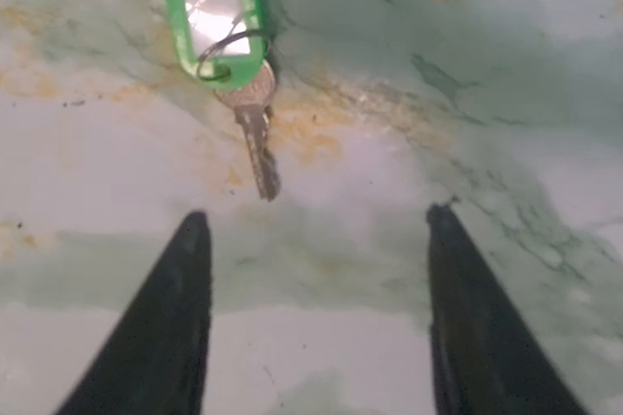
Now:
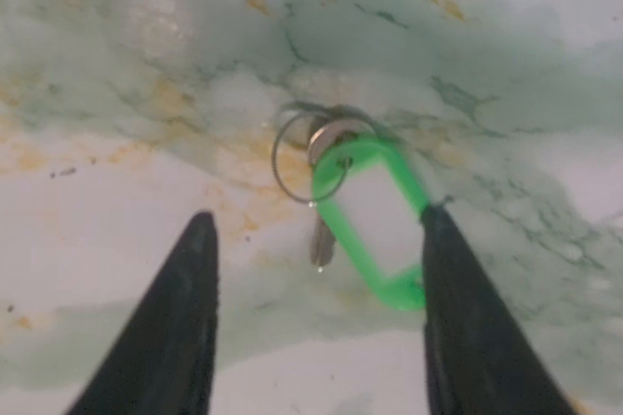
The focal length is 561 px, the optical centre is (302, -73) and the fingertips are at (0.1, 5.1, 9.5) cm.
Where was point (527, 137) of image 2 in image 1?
[507, 128]
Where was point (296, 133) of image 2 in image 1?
[282, 93]
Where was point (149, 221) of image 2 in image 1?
[143, 162]
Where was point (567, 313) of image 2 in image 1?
[545, 322]
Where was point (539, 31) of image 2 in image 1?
[522, 20]
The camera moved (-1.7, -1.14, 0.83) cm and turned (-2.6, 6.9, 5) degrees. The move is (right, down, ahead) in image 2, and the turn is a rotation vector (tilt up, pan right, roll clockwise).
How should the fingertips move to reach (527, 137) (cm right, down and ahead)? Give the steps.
In image 1: (507, 128)
Lens distortion: small
Without the rotation = (507, 128) rotated by (2.6, -6.9, -5) degrees = (446, 78)
Shift in x = 446 - 527 = -81 px
Pixels from centre = 446 - 302 = 144 px
Depth = (focal length × move right - pixels from centre × move ahead) / shift = (561 × (-1.7) - 144 × 0.83) / (-81) = (-953.7 - 119.52) / (-81) = -1073.22 / (-81) = 13.2 cm
Right of the camera ≈ 5.3 cm
Down from the camera ≈ 4.6 cm
From the fingertips = (right, down, depth) - fingertips = (5.3, 4.6, 13.2) - (0.1, 5.1, 9.5) = (5.2, -0.5, 3.7) cm
Between the fingers? no
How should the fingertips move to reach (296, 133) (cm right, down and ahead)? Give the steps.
In image 1: (282, 93)
Lens distortion: small
Without the rotation = (282, 93) rotated by (2.6, -6.9, -5) degrees = (228, 71)
Shift in x = 228 - 296 = -68 px
Pixels from centre = 228 - 302 = -74 px
Depth = (focal length × move right - pixels from centre × move ahead) / shift = (561 × (-1.7) - (-74) × 0.83) / (-68) = (-953.7 - (-61.42)) / (-68) = -892.28 / (-68) = 13.1 cm
Right of the camera ≈ -0.2 cm
Down from the camera ≈ 4.5 cm
From the fingertips = (right, down, depth) - fingertips = (-0.2, 4.5, 13.1) - (0.1, 5.1, 9.5) = (-0.3, -0.6, 3.6) cm
Between the fingers? no
